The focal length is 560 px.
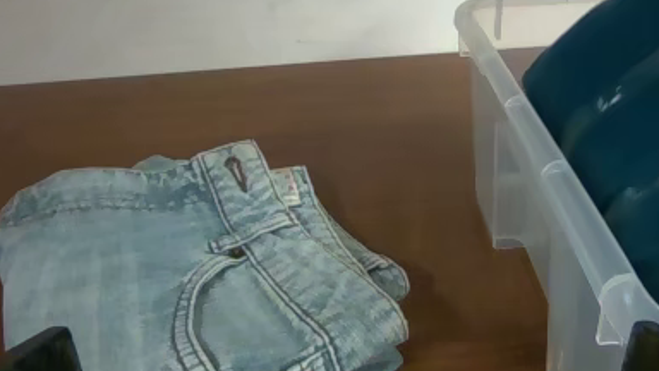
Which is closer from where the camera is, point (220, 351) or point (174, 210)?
point (220, 351)

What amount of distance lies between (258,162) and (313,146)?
0.11 meters

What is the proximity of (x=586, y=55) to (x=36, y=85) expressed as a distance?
22.81 inches

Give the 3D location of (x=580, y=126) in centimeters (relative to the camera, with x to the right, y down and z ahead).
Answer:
(12.1, -2.8, 26.0)

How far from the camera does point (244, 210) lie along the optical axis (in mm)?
350

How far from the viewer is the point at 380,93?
0.54m

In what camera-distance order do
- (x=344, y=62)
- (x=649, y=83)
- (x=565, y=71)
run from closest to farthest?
1. (x=649, y=83)
2. (x=565, y=71)
3. (x=344, y=62)

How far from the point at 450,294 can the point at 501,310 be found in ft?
0.10

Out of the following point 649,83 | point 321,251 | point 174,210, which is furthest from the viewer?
point 174,210

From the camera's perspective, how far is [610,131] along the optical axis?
0.25 m

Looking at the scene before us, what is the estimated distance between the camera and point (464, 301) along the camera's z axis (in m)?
0.32

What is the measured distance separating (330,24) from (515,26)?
29.1 cm

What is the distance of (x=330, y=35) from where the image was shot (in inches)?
23.63

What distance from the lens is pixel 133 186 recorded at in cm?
35.7

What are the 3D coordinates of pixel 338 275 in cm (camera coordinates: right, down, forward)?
(0.5, 4.5, 28.6)

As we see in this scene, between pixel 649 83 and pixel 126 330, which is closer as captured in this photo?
pixel 649 83

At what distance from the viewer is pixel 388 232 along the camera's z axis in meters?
0.38

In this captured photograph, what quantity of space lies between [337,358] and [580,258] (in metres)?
0.12

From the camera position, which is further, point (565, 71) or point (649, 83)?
point (565, 71)

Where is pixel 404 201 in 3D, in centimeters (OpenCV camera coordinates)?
(5.5, 1.2, 40.4)

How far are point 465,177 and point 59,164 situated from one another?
0.34 metres

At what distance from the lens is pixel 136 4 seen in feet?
1.92

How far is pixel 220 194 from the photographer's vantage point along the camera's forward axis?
35.8 cm
